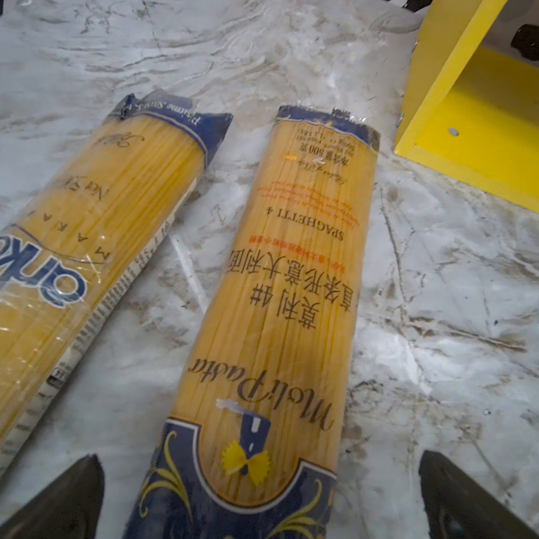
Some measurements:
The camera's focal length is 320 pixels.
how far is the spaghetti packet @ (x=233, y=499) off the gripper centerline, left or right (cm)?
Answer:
1.0 centimeters left
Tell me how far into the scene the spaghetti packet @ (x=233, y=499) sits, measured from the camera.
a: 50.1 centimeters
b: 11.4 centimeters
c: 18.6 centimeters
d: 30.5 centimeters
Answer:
b
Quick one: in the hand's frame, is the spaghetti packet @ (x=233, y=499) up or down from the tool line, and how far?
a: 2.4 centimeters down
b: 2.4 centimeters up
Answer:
a
